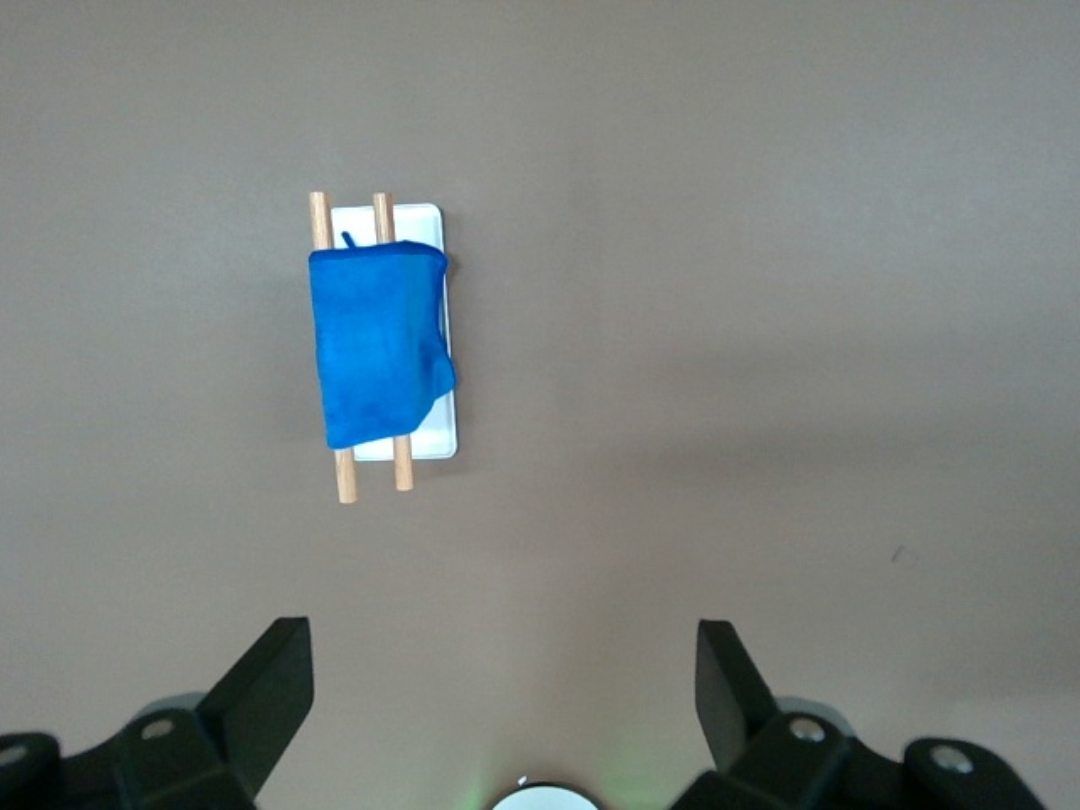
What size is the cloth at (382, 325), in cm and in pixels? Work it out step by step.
Physical size: about 15.1 cm
Endpoints: (376, 245), (391, 435)
Size in the image = sqrt((391 - 376)^2 + (435 - 245)^2) = 191 px
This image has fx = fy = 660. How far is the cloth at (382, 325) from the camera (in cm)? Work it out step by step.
Distance from the camera = focal length * physical size / size in the image = 660 * 15.1 / 191 = 52.2 cm
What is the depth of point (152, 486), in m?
0.66
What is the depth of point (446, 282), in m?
0.62
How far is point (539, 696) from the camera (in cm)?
70.3
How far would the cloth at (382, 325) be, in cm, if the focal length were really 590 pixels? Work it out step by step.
Distance from the camera = focal length * physical size / size in the image = 590 * 15.1 / 191 = 46.6 cm
